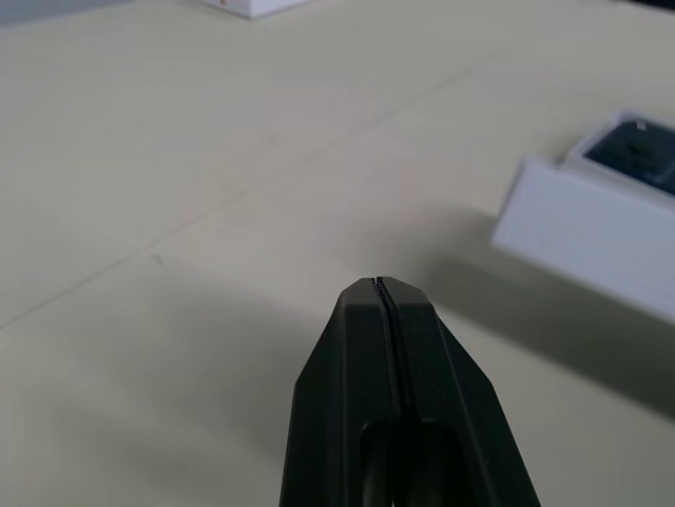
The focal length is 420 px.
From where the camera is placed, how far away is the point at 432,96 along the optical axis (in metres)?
0.319

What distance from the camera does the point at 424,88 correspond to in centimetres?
32.8

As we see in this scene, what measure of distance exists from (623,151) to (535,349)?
0.160 meters

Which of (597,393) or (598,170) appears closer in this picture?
(597,393)

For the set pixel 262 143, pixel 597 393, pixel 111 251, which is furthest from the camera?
pixel 262 143

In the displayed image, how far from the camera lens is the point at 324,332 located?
0.250ft

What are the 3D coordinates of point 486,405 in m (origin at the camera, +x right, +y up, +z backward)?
(0.022, -0.022, -0.062)

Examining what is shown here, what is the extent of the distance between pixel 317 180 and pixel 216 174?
59 millimetres

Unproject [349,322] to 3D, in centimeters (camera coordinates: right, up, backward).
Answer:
(0.2, -1.1, -7.2)

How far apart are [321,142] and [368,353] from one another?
8.77 inches

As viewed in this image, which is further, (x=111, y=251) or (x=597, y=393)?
(x=111, y=251)

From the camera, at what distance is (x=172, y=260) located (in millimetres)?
194

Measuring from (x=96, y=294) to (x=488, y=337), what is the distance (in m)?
0.167

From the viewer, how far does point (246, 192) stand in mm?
231

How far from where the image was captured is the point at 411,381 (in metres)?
0.061

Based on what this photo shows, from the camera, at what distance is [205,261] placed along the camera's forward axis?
19.5 centimetres

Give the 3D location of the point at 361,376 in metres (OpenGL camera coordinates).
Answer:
(0.003, -0.018, -0.062)

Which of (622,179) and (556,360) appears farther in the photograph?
(622,179)

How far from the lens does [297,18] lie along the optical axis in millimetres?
432

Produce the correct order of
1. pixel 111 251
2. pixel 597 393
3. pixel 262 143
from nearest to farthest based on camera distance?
pixel 597 393, pixel 111 251, pixel 262 143

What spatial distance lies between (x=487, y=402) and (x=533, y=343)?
0.397 ft

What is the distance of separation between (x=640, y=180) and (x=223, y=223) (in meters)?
0.232

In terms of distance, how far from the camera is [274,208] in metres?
0.223
